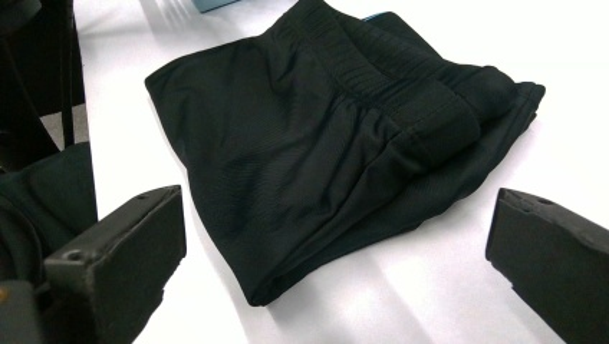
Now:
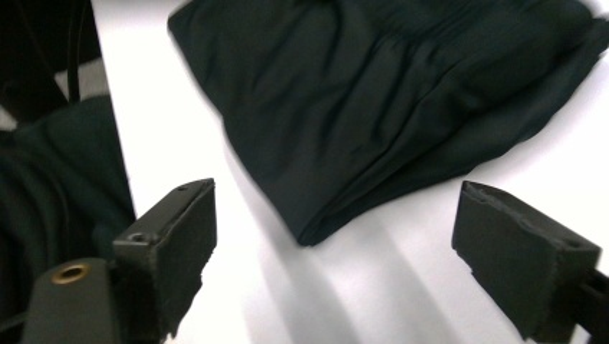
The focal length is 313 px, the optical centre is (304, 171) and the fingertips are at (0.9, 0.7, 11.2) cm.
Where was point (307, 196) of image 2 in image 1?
[259, 258]
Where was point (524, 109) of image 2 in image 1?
[461, 170]
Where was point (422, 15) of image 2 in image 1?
[371, 79]
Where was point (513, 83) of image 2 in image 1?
[449, 149]
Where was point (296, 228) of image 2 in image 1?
[248, 290]
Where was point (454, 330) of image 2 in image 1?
out of view
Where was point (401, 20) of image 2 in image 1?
[353, 83]
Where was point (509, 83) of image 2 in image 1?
[445, 149]
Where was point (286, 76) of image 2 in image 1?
[249, 136]
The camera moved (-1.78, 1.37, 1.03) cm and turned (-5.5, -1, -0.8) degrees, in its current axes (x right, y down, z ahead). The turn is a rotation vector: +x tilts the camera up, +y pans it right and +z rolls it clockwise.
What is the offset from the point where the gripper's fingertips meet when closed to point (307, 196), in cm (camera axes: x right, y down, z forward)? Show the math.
Match in image 1: (259, 258)
Lens distortion: small
Without the rotation = (259, 258) rotated by (5.5, 1, 0.8) degrees = (264, 226)
Disparity in x = 264 − 307 = -43 px
Pixels from centre = 264 − 304 = -40 px
Depth = (focal length × move right − pixels from centre × move ahead) / disparity = (313 × (-1.78) − (-40) × 1.03) / (-43) = (-557.14 − (-41.2)) / (-43) = -515.94 / (-43) = 12.0 cm
Right of the camera = (x − centre x) × depth / focal length = (307 − 304) × 12.0 / 313 = 0.1 cm
Down from the camera = (y − centre y) × depth / focal length = (196 − 171) × 12.0 / 313 = 1.0 cm
From the fingertips = (right, down, depth) − fingertips = (0.1, 1.0, 12.0) − (0.9, 0.7, 11.2) = (-0.8, 0.3, 0.8) cm
Between the fingers? maybe
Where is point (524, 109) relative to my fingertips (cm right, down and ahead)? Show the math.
Match in image 1: (461, 170)
Lens distortion: small
Without the rotation = (461, 170) rotated by (5.5, 1, 0.8) degrees = (469, 142)
Disparity in x = 469 − 524 = -55 px
Pixels from centre = 469 − 304 = 165 px
Depth = (focal length × move right − pixels from centre × move ahead) / disparity = (313 × (-1.78) − 165 × 1.03) / (-55) = (-557.14 − 169.95) / (-55) = -727.09 / (-55) = 13.2 cm
Right of the camera = (x − centre x) × depth / focal length = (524 − 304) × 13.2 / 313 = 9.3 cm
Down from the camera = (y − centre y) × depth / focal length = (109 − 171) × 13.2 / 313 = -2.6 cm
From the fingertips = (right, down, depth) − fingertips = (9.3, -2.6, 13.2) − (0.9, 0.7, 11.2) = (8.4, -3.3, 2.0) cm
Between the fingers? no
